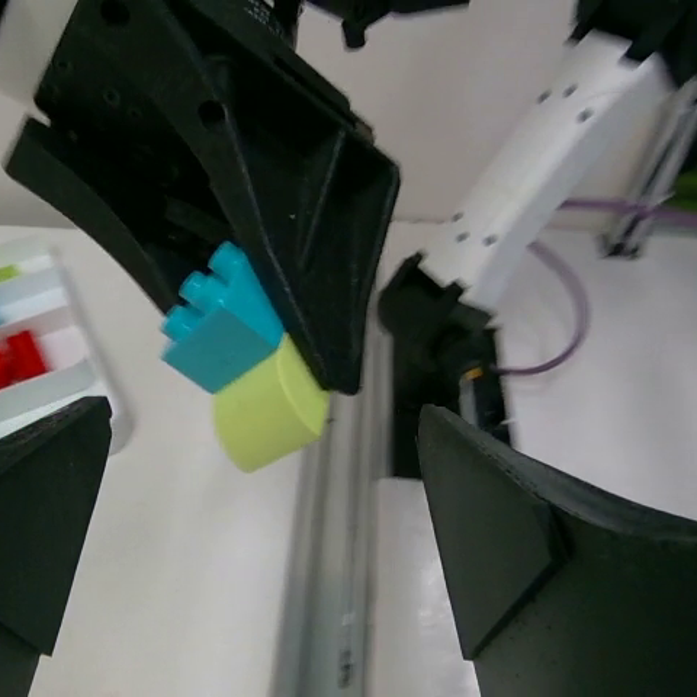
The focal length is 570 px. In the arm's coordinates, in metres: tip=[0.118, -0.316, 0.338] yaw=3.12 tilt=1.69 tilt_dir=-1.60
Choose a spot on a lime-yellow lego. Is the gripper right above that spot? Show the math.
Lime-yellow lego: pixel (272, 413)
Where the gripper would land: (260, 417)
Offset right in the image ≈ 0.004 m
Offset up in the image ≈ -0.001 m
Image right, in the arm's axes = (cos(yaw), sin(yaw)) = (cos(3.12), sin(3.12)) = (-1.000, 0.022)
Image up, in the arm's axes = (-sin(yaw), cos(yaw)) = (-0.022, -1.000)
Move = offset right × image right + offset up × image up = 0.004 × (-1.000, 0.022) + (-0.001) × (-0.022, -1.000) = (-0.004, 0.001) m
New position = tip + move = (0.118, -0.316) + (-0.004, 0.001) = (0.114, -0.315) m
Length of the move = √((-0.004)² + 0.001²) = 0.004 m
Lined up (within 0.02 m)? 0.004 < 0.02, so yes
